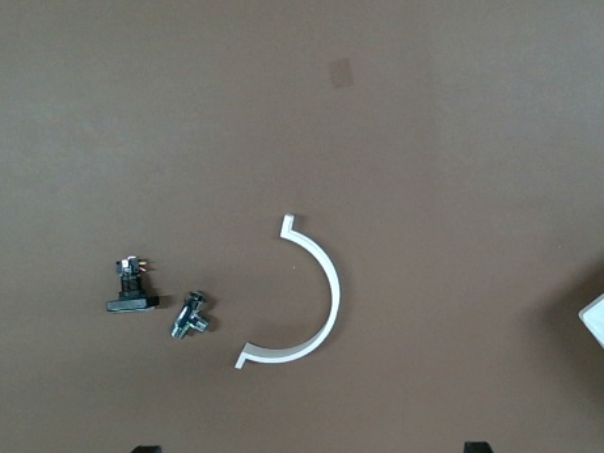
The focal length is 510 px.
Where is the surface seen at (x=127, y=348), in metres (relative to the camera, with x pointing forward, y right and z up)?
(0.644, -0.216, -0.153)

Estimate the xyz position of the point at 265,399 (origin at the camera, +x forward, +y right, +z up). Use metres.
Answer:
(0.628, -0.046, -0.217)

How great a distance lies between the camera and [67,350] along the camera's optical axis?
0.655 meters

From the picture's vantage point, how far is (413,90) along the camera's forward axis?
56.0cm

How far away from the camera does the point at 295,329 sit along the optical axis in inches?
24.06

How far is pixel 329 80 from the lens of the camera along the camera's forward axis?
1.872 ft

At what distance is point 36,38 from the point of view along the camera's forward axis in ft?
2.001

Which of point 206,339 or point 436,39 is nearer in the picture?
point 436,39

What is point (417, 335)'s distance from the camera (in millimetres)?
592

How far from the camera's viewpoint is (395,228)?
1.904ft

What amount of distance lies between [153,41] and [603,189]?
0.527 metres

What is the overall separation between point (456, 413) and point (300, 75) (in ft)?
1.444

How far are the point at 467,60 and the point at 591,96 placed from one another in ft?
0.463

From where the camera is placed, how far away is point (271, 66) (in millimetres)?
577

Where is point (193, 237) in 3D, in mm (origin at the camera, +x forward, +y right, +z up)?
(614, -127, -14)

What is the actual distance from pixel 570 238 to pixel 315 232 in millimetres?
294

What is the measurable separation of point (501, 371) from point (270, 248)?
314mm

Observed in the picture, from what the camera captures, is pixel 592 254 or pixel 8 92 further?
pixel 8 92

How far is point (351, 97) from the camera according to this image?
56.9 centimetres

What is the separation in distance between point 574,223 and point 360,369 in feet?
0.994
